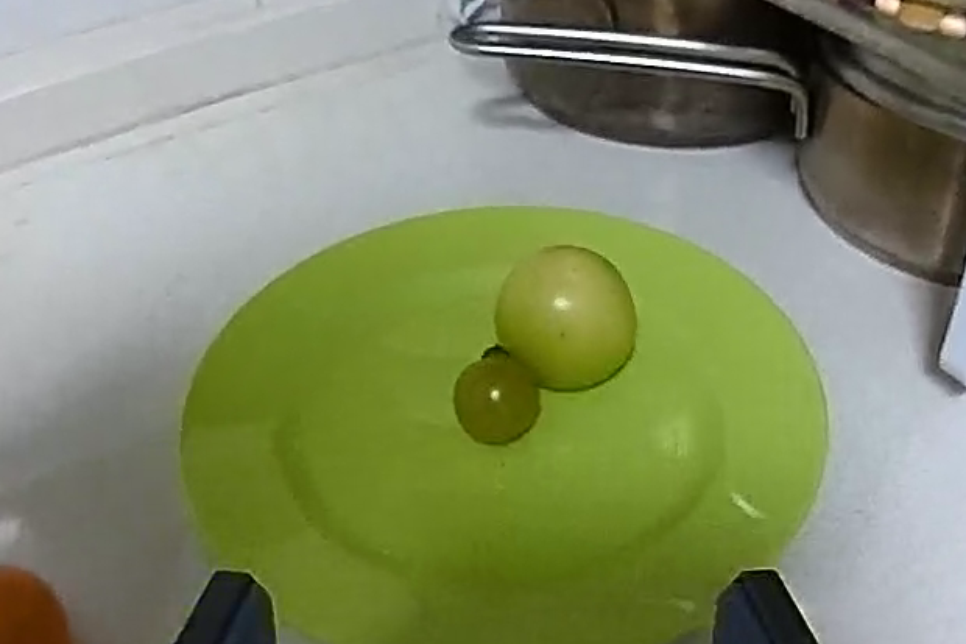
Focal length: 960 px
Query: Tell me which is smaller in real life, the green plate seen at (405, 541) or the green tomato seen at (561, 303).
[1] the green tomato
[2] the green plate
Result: [1]
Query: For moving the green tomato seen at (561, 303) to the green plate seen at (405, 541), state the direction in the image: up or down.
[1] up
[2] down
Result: [2]
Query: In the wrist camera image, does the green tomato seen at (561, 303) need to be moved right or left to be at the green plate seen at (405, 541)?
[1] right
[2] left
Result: [2]
